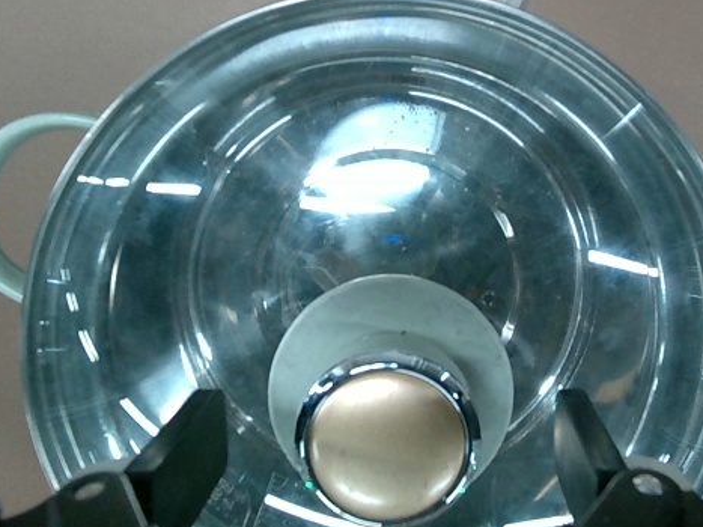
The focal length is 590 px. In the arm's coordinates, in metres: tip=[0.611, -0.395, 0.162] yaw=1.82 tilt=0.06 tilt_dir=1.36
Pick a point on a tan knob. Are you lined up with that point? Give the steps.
Tan knob: at (387, 440)
Where the gripper would land: (391, 403)
Offset right in the picture ≈ 0.000 m
Offset up in the picture ≈ 0.003 m
Picture right, in the arm's axes = (cos(yaw), sin(yaw)) = (cos(1.82), sin(1.82)) = (-0.247, 0.969)
Picture up, in the arm's axes = (-sin(yaw), cos(yaw)) = (-0.969, -0.247)
Move = offset right * picture right + offset up * picture up = 0.000 * (-0.247, 0.969) + 0.003 * (-0.969, -0.247) = (-0.003, -0.001) m
Target = tip + move = (0.611, -0.395) + (-0.003, -0.001) = (0.608, -0.396) m
Distance to move = sqrt((-0.003)^2 + (-0.001)^2) = 0.003 m
Lined up (within 0.02 m)? 0.003 < 0.02, so yes
